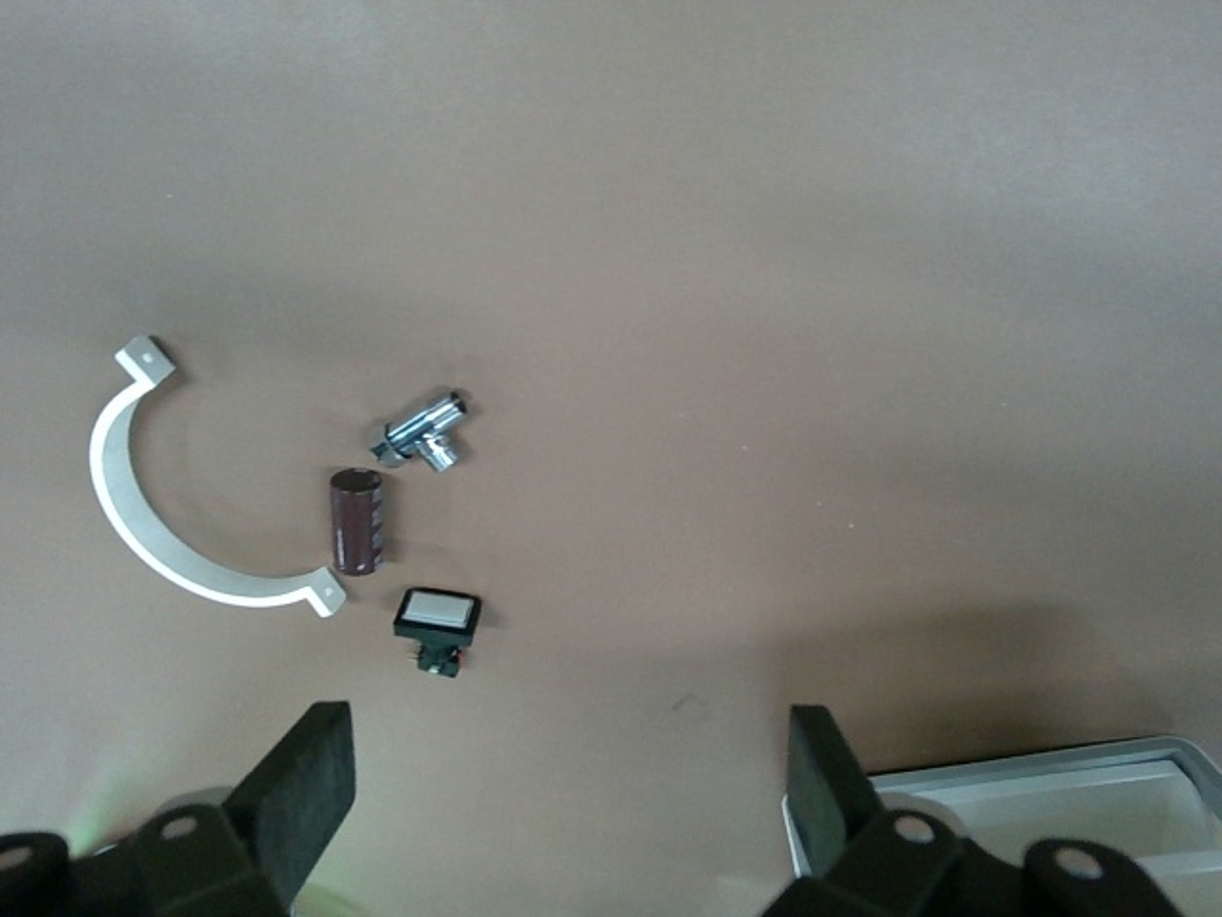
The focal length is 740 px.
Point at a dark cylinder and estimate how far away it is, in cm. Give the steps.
Location: (358, 522)
Edge pixels: (356, 469), (356, 575)
Span in pixels = 575 - 469 = 106 px
Actual span ≈ 6.7 cm
Depth = focal length · actual span / span in pixels = 740 · 6.7 / 106 = 46.8 cm
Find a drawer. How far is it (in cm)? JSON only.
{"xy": [1041, 812], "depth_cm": 51.4}
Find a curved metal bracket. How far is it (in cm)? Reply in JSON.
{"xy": [147, 533], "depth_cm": 46.7}
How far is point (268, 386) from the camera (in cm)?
43.3
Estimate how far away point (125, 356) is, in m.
0.41
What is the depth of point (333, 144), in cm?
37.3
